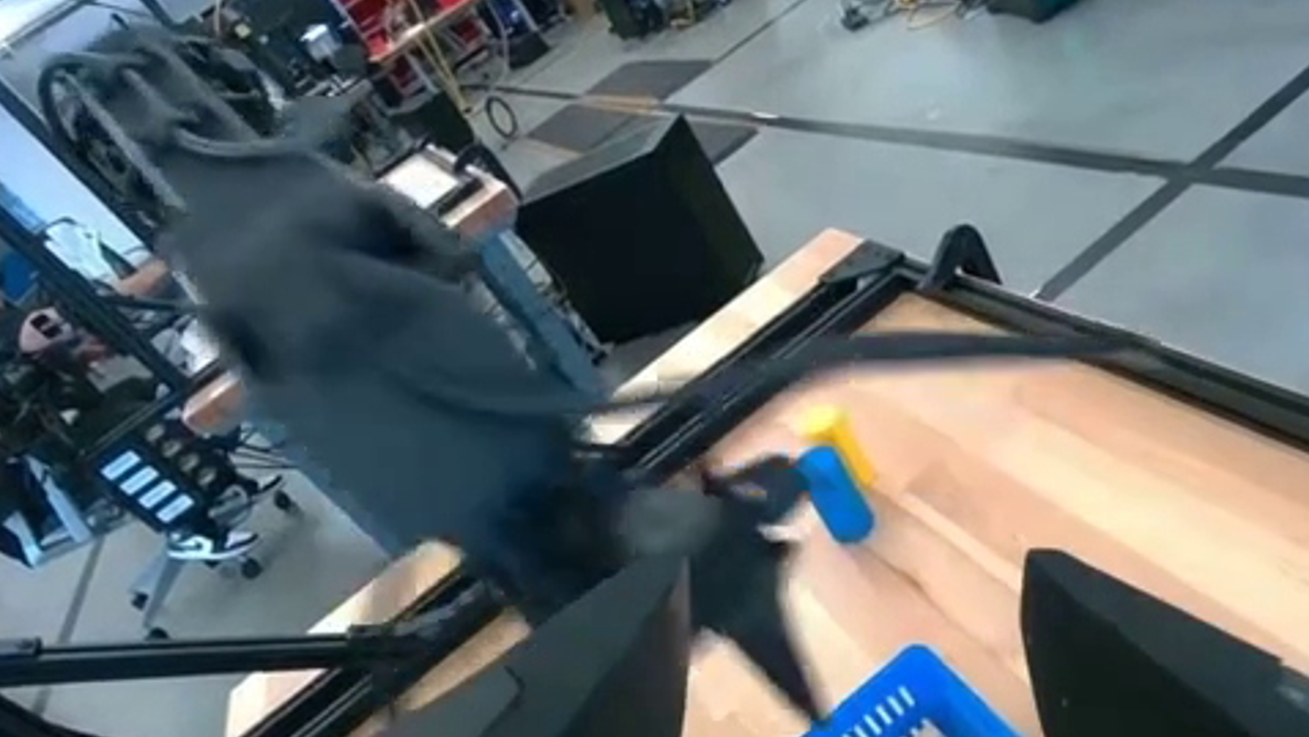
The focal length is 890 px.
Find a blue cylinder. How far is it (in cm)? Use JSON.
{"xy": [836, 497], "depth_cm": 56.0}
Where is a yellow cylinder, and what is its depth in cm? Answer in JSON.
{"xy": [825, 426], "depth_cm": 57.4}
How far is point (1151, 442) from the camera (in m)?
0.507
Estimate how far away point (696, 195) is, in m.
2.520
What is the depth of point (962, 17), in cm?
366.8
